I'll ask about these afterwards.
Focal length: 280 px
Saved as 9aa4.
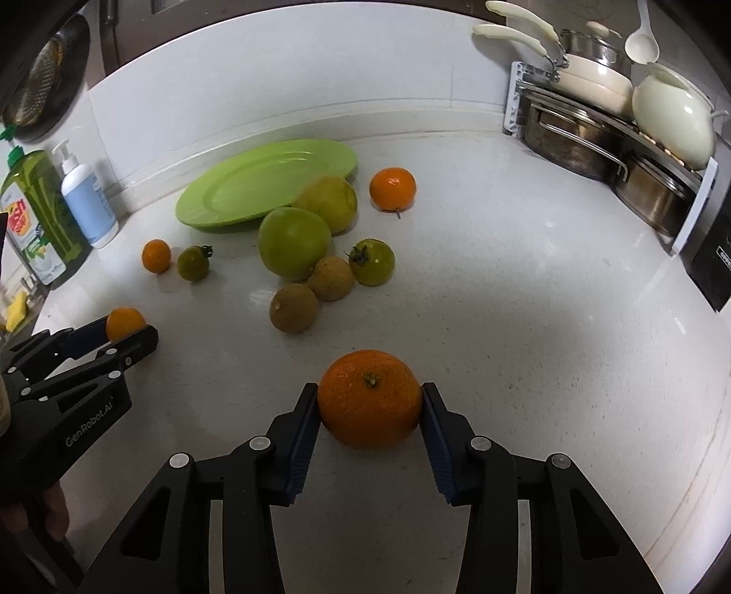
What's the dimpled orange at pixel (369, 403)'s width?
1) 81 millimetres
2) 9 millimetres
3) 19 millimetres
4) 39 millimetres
4

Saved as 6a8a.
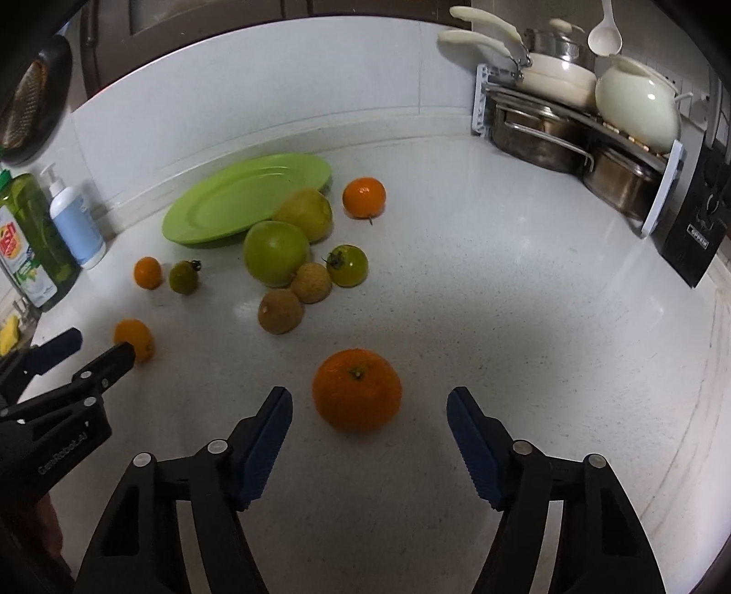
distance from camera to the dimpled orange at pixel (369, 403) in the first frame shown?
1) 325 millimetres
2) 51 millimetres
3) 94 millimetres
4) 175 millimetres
3

